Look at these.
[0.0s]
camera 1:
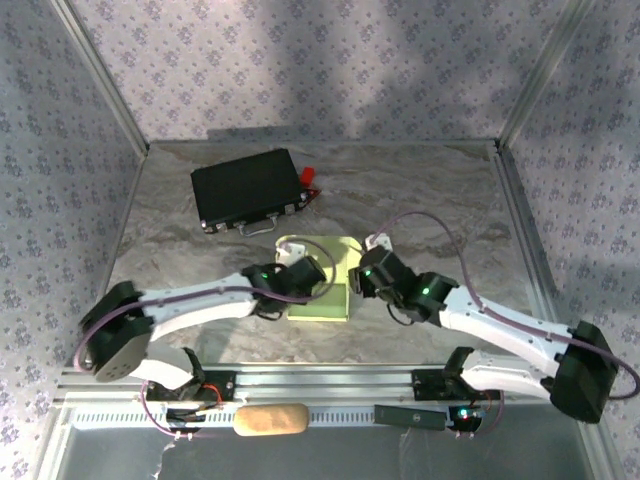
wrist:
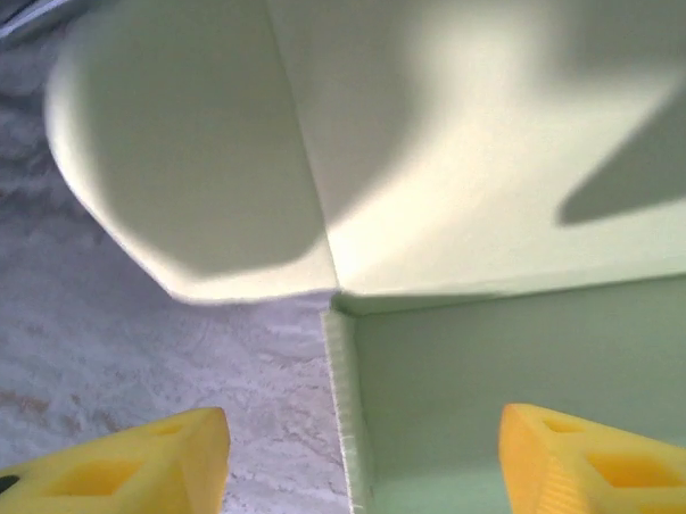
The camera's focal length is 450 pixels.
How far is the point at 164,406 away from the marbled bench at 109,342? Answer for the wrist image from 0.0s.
3.4 centimeters
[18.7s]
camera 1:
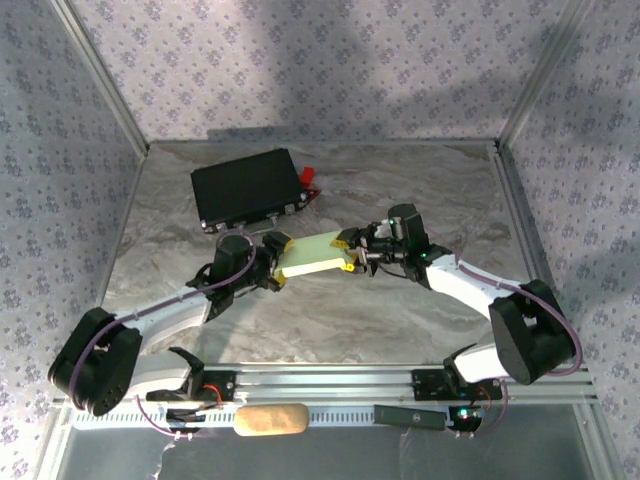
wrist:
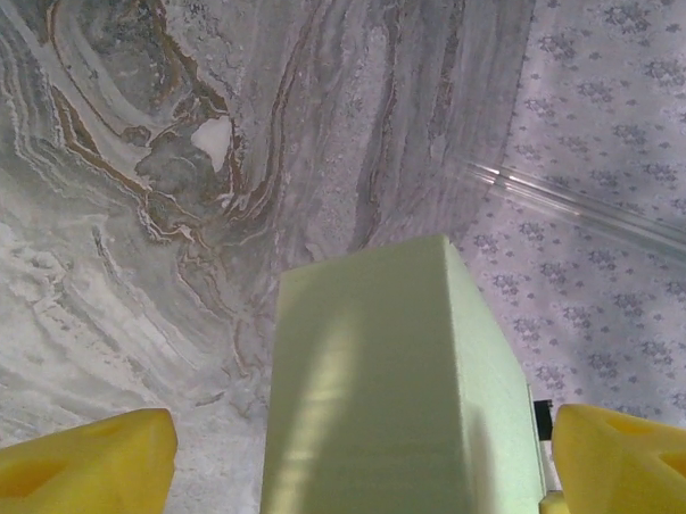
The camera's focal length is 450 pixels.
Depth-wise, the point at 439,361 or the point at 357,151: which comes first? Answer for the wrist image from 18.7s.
the point at 439,361
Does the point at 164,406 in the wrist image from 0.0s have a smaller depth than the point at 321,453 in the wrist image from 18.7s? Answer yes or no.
no
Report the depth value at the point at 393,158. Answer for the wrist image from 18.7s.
33.0 centimeters
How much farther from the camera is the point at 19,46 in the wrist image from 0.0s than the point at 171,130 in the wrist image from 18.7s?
5.4 centimeters
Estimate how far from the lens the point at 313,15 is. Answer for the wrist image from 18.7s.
18.7 centimeters
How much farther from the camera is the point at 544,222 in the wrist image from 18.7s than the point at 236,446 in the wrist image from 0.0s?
66.0 centimeters
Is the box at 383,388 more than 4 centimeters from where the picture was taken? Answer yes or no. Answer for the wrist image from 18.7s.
yes
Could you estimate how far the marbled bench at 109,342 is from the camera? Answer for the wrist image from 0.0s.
17.8 centimeters
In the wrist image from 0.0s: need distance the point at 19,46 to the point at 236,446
20.0 centimeters
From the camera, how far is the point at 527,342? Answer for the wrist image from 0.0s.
16.3 centimeters
